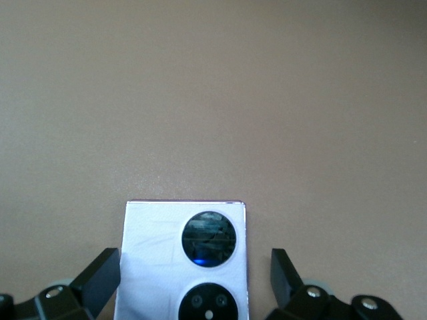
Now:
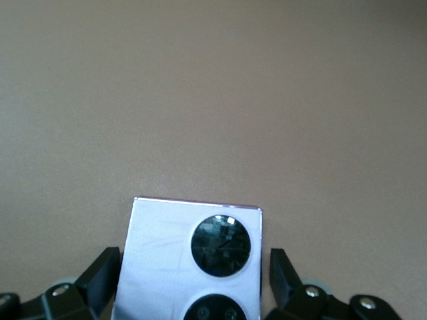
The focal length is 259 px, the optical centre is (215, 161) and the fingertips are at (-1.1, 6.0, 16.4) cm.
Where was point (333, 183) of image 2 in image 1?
[318, 180]
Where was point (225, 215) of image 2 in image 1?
[211, 211]
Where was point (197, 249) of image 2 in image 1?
[188, 244]
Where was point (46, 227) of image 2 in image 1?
[51, 227]
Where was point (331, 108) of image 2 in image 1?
[318, 109]
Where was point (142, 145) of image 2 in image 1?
[138, 149]
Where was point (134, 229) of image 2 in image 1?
[129, 230]
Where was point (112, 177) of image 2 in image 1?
[111, 179]
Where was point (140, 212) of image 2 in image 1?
[133, 214]
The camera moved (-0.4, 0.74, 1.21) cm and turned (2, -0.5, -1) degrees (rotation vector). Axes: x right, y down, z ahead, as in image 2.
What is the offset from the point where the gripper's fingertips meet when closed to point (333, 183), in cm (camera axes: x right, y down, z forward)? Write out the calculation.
In image 1: (318, 180)
Lens distortion: small, but the point shifts too little to triangulate reliably
Depth by eye ≈ 17.7 cm
Right of the camera = (x − centre x) × depth ÷ focal length = (333 − 215) × 17.7 ÷ 259 = 8.1 cm
Down from the camera = (y − centre y) × depth ÷ focal length = (183 − 161) × 17.7 ÷ 259 = 1.5 cm
Offset = (right, down, depth) − fingertips = (8.1, 1.5, 17.7) − (-1.1, 6.0, 16.4) = (9.2, -4.5, 1.3) cm
Between the fingers? no
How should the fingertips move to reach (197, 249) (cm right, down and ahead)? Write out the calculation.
In image 1: (188, 244)
Lens distortion: small
With the camera's turn undone = (188, 244) rotated by (-2, 0.5, 1) degrees = (188, 254)
Parallax in x = 188 − 197 = -9 px, too small to triangulate
Depth by eye ≈ 14.1 cm
Right of the camera = (x − centre x) × depth ÷ focal length = (197 − 215) × 14.1 ÷ 259 = -1.0 cm
Down from the camera = (y − centre y) × depth ÷ focal length = (249 − 161) × 14.1 ÷ 259 = 4.8 cm
Offset = (right, down, depth) − fingertips = (-1.0, 4.8, 14.1) − (-1.1, 6.0, 16.4) = (0.1, -1.2, -2.3) cm
Between the fingers? maybe
